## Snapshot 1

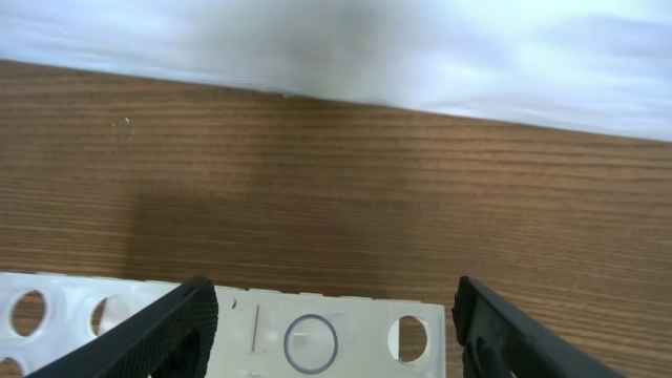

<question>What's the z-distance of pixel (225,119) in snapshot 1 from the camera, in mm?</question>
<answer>about 257 millimeters</answer>
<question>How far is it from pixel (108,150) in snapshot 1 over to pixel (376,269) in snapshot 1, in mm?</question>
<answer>about 208 millimeters</answer>
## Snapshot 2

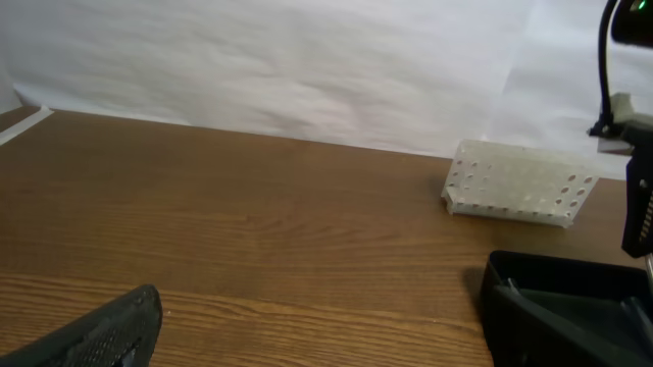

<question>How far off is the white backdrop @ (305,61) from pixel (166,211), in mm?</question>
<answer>about 336 millimeters</answer>
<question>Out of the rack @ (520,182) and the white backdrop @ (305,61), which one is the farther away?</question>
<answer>the white backdrop</answer>
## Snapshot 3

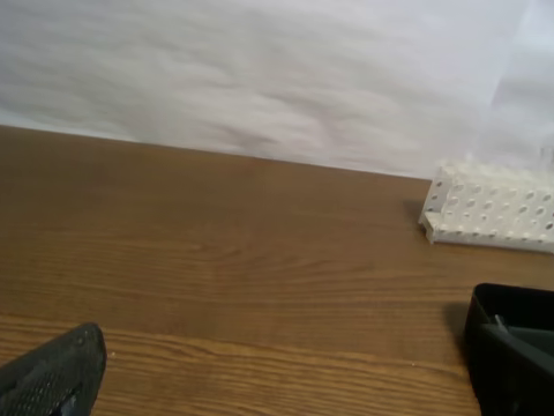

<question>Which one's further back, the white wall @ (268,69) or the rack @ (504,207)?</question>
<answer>the white wall</answer>
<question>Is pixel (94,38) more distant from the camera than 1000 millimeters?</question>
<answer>no</answer>
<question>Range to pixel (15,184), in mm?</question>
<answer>about 485 millimeters</answer>
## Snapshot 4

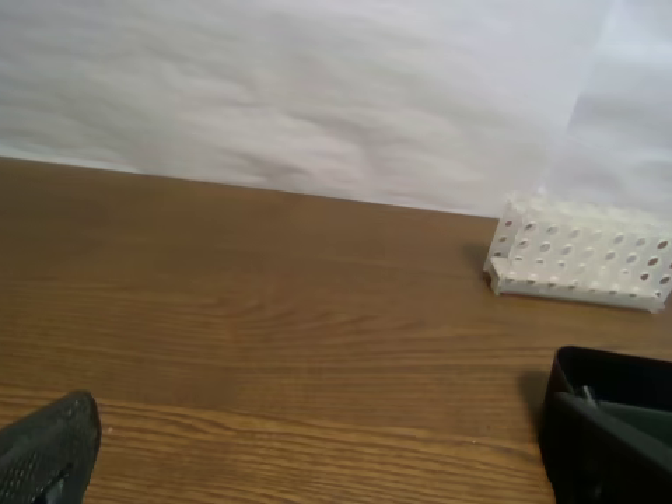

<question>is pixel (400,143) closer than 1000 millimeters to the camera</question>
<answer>yes</answer>
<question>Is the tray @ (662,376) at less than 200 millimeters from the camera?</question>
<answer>no</answer>
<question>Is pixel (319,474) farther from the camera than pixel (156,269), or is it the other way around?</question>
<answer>pixel (156,269)</answer>
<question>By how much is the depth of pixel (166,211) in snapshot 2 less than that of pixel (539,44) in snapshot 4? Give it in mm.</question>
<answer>139 millimeters</answer>
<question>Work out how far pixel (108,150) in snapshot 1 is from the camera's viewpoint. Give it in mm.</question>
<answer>about 245 millimeters</answer>
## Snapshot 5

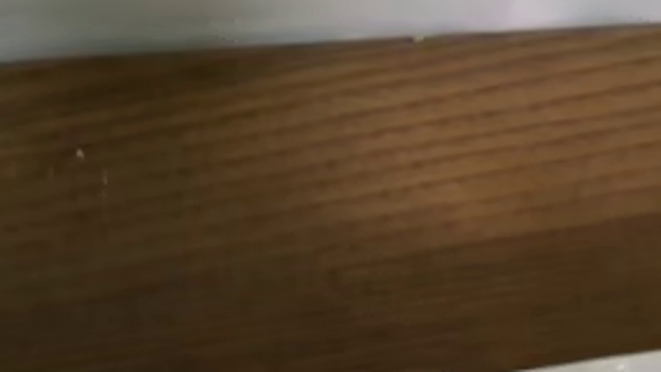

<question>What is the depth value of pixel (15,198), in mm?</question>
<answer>about 239 millimeters</answer>
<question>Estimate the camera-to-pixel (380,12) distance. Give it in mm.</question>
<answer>about 255 millimeters</answer>
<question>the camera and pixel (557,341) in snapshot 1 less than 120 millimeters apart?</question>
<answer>yes</answer>
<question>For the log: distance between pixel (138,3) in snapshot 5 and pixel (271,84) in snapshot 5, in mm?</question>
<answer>about 47 millimeters</answer>
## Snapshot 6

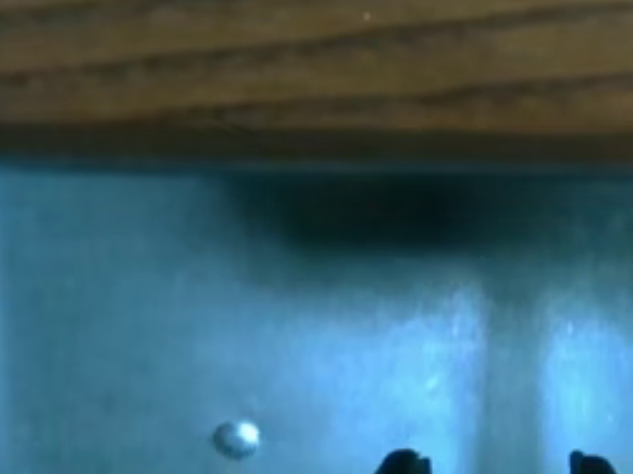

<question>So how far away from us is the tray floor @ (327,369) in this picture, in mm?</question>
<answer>about 145 millimeters</answer>
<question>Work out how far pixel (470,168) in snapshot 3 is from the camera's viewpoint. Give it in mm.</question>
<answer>about 450 millimeters</answer>
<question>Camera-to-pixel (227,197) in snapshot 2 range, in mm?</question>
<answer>about 446 millimeters</answer>
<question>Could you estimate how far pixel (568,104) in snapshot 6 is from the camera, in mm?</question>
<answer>about 122 millimeters</answer>
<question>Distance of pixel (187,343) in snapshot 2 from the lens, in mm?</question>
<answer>about 262 millimeters</answer>
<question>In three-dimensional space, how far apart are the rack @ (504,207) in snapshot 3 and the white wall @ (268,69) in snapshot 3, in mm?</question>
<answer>about 377 millimeters</answer>
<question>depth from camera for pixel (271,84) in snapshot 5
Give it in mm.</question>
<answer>about 258 millimeters</answer>
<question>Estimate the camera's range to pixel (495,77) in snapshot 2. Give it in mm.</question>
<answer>about 566 millimeters</answer>
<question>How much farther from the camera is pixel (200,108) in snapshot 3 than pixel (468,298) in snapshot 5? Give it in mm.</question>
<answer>383 millimeters</answer>
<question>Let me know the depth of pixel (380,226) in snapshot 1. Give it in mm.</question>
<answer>about 243 millimeters</answer>
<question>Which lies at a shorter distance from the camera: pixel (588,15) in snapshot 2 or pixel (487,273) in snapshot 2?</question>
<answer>pixel (487,273) in snapshot 2</answer>
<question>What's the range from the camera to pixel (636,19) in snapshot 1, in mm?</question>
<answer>about 181 millimeters</answer>
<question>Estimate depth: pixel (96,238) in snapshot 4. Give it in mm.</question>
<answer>about 469 millimeters</answer>
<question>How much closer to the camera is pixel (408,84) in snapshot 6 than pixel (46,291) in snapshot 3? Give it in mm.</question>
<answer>207 millimeters</answer>
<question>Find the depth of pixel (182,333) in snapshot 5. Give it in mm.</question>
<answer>about 221 millimeters</answer>
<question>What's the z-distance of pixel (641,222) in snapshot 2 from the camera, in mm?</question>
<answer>about 271 millimeters</answer>
